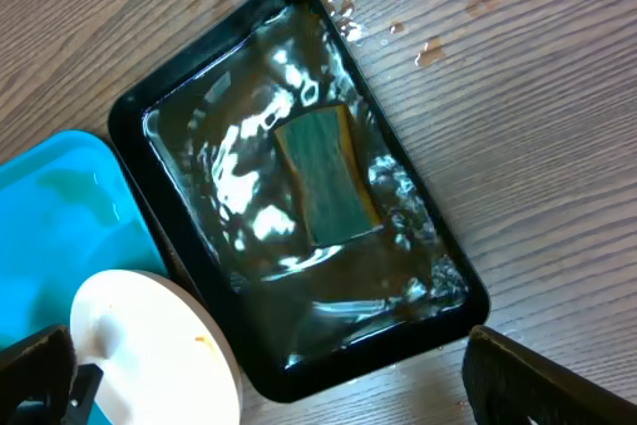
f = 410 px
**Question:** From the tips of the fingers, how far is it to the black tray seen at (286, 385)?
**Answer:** approx 284 millimeters

